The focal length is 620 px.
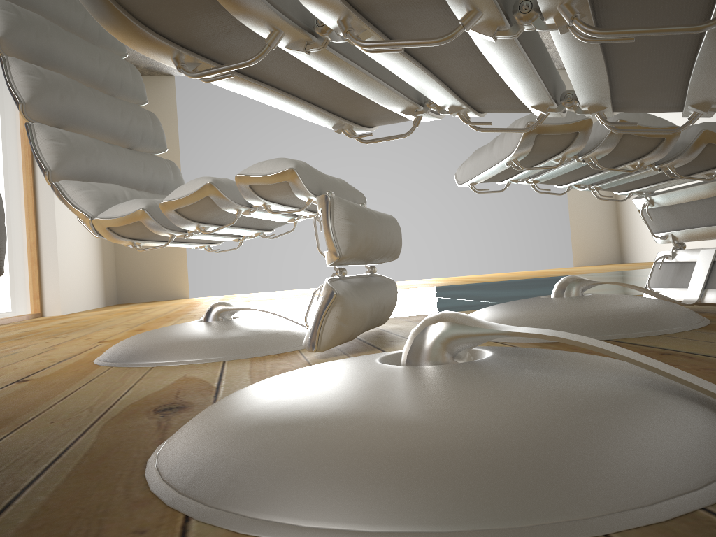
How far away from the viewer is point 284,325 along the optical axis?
140 centimetres

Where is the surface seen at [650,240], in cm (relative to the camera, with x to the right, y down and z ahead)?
(337, -11, 713)

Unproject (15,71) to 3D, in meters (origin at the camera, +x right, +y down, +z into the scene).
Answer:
(-0.72, -0.38, 1.31)

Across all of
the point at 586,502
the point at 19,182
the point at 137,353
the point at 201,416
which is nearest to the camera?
the point at 586,502

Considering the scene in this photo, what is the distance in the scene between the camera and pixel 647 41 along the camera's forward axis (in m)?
0.47

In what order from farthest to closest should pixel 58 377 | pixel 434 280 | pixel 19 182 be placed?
pixel 434 280 → pixel 19 182 → pixel 58 377

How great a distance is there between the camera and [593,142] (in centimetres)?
120

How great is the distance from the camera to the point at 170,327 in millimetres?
1420

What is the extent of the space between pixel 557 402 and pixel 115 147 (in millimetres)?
1331

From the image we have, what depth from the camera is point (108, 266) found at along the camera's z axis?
623 centimetres

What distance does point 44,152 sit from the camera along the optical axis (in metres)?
1.29

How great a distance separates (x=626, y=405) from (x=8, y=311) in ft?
13.8

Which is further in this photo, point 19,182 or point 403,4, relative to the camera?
point 19,182

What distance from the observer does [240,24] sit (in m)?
0.48

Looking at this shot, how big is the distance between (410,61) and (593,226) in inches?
301

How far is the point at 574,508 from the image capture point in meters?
0.36

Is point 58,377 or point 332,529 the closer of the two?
point 332,529

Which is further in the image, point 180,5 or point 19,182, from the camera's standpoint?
point 19,182

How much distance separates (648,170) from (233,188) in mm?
857

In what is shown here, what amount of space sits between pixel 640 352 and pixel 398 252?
2.39 ft

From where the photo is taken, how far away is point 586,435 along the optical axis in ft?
1.34

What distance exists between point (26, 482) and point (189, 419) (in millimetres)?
214

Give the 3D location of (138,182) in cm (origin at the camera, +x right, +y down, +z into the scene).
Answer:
(-55, -17, 156)
